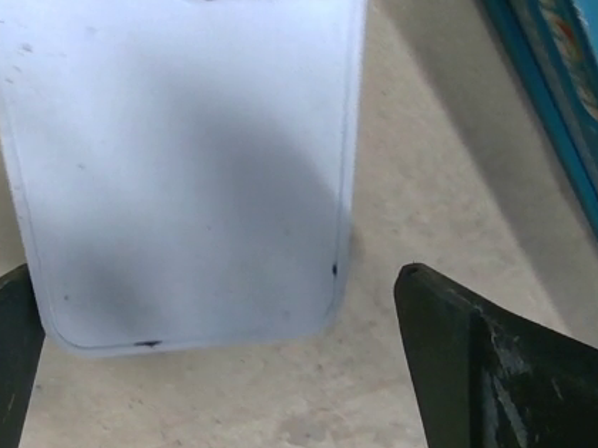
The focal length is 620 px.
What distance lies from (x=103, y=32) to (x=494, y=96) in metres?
0.096

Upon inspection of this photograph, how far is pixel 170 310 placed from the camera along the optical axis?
0.432 ft

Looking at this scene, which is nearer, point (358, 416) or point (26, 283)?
point (26, 283)

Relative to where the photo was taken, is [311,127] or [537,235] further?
[537,235]

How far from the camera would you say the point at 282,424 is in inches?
7.74

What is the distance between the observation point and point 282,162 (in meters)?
0.121

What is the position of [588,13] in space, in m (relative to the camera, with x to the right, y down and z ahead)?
(0.045, -0.033, 0.102)

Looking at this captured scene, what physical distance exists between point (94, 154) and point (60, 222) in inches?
0.63

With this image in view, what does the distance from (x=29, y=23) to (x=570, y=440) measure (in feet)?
0.330

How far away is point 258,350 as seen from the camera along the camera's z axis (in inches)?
7.08

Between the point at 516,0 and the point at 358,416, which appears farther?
the point at 358,416

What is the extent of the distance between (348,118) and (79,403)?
0.387ft

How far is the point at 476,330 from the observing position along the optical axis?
0.349 feet

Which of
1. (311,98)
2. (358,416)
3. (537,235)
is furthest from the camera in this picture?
(358,416)

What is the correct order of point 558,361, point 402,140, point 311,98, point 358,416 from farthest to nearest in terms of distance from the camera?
point 358,416
point 402,140
point 311,98
point 558,361

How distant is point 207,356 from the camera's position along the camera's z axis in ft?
0.579

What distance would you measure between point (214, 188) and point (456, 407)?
2.37 inches

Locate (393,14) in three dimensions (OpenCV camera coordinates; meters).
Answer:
(0.020, -0.046, 0.138)

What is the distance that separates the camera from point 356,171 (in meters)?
0.156

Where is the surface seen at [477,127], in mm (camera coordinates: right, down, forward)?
(43, -24, 157)

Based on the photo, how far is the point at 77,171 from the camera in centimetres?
11.2

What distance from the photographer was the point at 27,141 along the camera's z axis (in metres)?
0.108

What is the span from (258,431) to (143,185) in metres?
0.109
